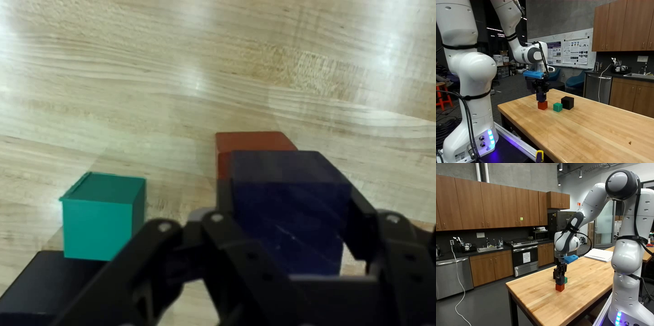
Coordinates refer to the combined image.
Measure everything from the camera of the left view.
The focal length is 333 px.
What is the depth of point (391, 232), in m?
0.115
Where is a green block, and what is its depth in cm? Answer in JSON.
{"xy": [97, 227], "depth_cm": 21.4}
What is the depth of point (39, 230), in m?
0.266
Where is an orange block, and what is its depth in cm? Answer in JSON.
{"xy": [251, 141], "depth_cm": 22.4}
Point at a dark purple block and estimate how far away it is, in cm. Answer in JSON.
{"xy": [292, 218], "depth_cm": 14.1}
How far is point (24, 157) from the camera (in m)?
0.246
